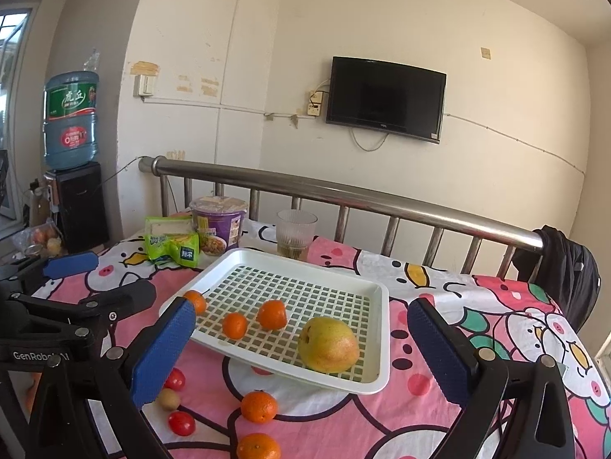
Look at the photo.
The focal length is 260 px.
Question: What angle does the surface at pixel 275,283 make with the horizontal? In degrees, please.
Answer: 1 deg

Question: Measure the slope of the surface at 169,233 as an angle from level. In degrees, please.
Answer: 3 deg

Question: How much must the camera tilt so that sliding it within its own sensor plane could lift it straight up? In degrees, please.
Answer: 23 deg

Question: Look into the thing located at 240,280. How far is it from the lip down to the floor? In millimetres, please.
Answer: 28 mm

